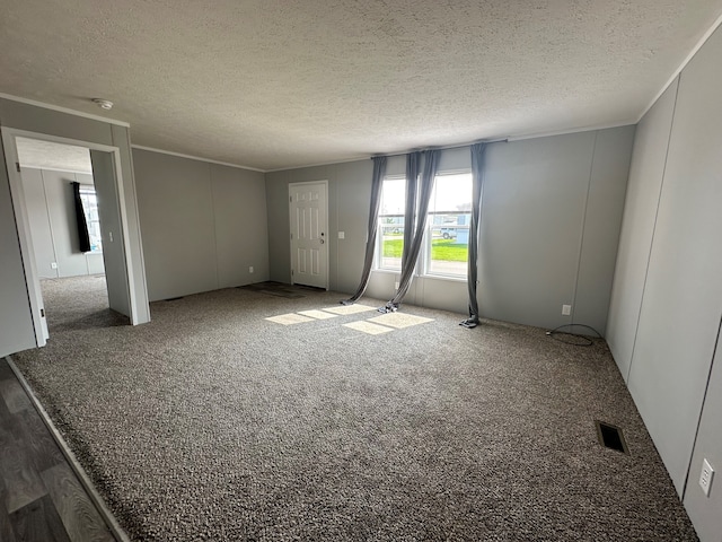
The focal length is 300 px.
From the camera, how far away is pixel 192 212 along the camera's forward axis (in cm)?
523

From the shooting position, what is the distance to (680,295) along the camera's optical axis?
5.51ft

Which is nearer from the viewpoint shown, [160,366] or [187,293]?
[160,366]

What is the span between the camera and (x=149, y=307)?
427 centimetres

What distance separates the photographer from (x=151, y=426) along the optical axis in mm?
1938

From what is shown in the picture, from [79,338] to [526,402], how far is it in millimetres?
4504

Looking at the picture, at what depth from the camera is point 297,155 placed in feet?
15.9

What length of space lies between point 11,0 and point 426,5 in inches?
80.2

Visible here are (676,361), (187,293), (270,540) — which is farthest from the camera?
(187,293)

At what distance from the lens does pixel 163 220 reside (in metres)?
4.87

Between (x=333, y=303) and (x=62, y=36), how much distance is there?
12.9 ft

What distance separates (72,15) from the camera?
62.2 inches

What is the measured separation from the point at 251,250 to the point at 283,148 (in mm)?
2625

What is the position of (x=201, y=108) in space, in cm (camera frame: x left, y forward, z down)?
(154, 288, -156)

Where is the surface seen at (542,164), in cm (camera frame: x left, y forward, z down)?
(-216, 357, -127)

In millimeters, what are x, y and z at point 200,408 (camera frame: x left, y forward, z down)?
(1146, 2135, 977)

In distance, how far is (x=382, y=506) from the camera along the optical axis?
1.40 m

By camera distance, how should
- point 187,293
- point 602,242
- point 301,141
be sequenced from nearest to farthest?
point 602,242, point 301,141, point 187,293

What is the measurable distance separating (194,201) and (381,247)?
337 cm

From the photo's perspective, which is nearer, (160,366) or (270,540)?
(270,540)

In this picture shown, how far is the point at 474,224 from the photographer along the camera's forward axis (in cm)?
393

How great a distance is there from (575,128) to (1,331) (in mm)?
6174

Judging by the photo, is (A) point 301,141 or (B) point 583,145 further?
(A) point 301,141
